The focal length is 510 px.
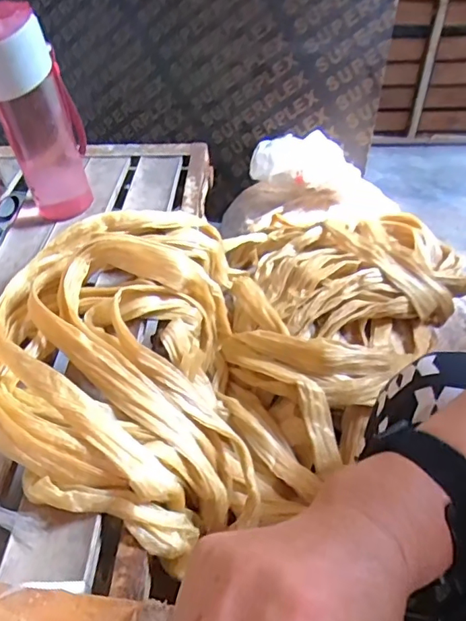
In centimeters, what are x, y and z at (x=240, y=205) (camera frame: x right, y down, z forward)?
(1.6, -22.6, 108.3)

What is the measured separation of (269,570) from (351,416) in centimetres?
36.7

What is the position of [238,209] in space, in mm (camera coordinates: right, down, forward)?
(10, -216, 1075)

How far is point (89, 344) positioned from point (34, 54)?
299mm

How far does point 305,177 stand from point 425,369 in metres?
0.706

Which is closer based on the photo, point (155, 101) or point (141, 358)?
point (141, 358)

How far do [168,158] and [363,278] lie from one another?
0.318 metres

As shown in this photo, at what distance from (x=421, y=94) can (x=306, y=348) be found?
1548 mm

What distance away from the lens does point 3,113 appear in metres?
0.509

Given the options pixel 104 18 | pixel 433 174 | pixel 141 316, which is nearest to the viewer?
pixel 141 316

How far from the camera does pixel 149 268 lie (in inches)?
18.40

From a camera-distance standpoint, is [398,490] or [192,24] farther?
[192,24]

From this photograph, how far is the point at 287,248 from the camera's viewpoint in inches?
26.87

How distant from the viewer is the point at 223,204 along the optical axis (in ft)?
4.172

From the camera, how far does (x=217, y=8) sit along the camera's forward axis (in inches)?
43.61

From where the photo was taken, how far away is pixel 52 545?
33.3cm

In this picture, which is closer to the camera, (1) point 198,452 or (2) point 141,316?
(1) point 198,452

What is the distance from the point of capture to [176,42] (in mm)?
1169

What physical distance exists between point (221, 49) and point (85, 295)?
36.36 inches

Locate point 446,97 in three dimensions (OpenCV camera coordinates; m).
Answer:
(0.726, -0.730, 1.749)

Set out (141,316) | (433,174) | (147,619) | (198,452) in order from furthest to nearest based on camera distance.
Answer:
1. (433,174)
2. (141,316)
3. (198,452)
4. (147,619)

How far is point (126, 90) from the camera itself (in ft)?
4.005

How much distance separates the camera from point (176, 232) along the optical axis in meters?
0.545
